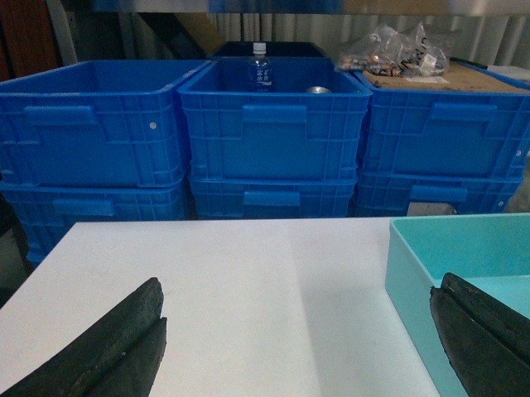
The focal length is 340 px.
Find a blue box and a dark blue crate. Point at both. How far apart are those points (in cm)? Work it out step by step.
Blue box: at (291, 134), depth: about 56.5 cm
Dark blue crate: at (420, 132), depth: about 60.1 cm
Gap in the image plane: about 23.3 cm
Depth gap = 60.1 - 56.5 = 3.6 cm
Distance = sqrt(gap in the image plane^2 + depth gap^2) = sqrt(23.3^2 + 3.6^2) = 23.6 cm
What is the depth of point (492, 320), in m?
0.08
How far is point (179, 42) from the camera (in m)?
1.27
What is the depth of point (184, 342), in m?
0.37
